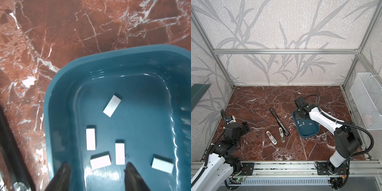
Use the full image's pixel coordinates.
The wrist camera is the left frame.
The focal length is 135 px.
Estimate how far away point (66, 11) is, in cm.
20.1
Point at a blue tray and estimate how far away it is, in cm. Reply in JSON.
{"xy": [54, 103], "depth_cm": 14.4}
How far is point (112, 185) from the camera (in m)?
0.19
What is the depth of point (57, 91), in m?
0.14
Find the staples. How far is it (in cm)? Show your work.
Location: (112, 105)
Edge pixels: (106, 114), (117, 97)
Size in pixels = sqrt((117 - 106)**2 + (114 - 97)**2) = 20 px
Actual size ~ 2.8 cm
Depth = focal length * actual size / size in pixels = 135 * 2.8 / 20 = 18.9 cm
